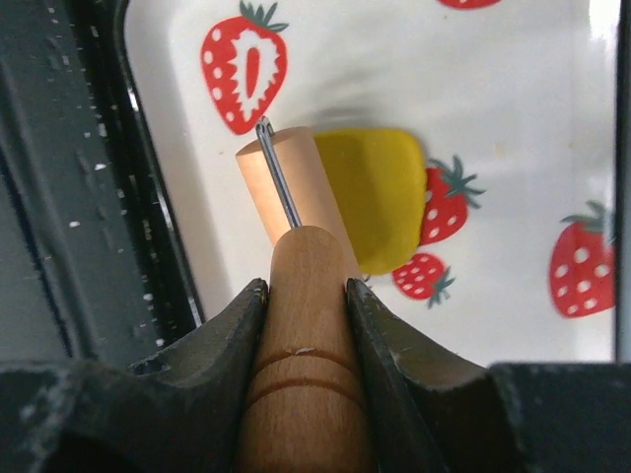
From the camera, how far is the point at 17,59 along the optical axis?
221mm

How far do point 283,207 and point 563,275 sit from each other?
0.661 ft

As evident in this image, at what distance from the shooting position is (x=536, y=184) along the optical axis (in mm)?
262

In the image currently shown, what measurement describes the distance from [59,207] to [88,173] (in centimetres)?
2.7

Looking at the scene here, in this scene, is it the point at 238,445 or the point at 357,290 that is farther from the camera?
the point at 357,290

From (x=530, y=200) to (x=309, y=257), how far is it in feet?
0.61

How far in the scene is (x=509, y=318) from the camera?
28.7 centimetres

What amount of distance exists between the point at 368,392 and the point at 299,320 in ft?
0.08

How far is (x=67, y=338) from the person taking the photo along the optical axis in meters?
0.27

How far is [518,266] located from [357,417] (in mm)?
220

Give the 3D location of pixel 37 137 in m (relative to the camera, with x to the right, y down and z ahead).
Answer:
(-0.155, -0.055, 0.233)

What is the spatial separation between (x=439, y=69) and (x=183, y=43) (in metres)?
0.14

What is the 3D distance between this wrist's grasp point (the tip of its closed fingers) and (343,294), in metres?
0.02

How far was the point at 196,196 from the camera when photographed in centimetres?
24.7

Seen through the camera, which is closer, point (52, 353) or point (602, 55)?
point (602, 55)

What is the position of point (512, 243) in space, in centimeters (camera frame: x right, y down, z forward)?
(12.5, 0.5, 27.2)

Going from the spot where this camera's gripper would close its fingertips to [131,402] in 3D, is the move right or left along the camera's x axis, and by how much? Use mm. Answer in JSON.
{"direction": "left", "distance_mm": 16}

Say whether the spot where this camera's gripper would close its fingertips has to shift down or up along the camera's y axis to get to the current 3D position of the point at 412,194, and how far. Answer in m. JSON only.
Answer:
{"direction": "up", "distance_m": 0.043}

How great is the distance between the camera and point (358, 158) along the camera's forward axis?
0.804 ft

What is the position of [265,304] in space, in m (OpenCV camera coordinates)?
(-0.015, 0.021, 0.130)

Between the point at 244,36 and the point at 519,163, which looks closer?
the point at 244,36

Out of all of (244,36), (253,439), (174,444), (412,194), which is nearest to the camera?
(174,444)

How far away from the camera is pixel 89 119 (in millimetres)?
233

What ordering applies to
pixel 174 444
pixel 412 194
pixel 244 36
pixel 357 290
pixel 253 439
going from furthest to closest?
1. pixel 412 194
2. pixel 244 36
3. pixel 357 290
4. pixel 253 439
5. pixel 174 444

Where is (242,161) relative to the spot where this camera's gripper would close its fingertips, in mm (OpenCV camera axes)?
(-32, -54, 54)

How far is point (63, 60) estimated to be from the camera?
224mm

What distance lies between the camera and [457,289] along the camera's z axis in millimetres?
277
